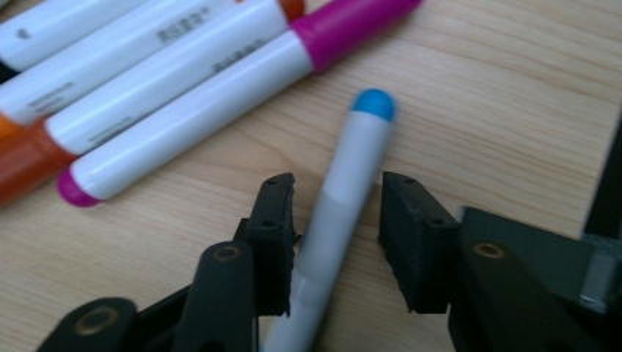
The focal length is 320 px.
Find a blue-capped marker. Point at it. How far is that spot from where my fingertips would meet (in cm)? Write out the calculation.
Where the fingertips would meet: at (335, 194), depth ≈ 11.2 cm
Blue-capped marker: at (364, 141), depth ≈ 10.1 cm
Ahead = object depth − fingertip depth = 10.1 − 11.2 = -1.1 cm
Right of the fingertips ≈ 0.8 cm
Down from the fingertips ≈ -1.7 cm
Straight-line distance = √(ahead² + right² + down²) = √((-1.1)² + 0.8² + (-1.7)²) = 2.2 cm
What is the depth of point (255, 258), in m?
0.07
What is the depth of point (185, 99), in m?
0.10
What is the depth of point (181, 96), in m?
0.10
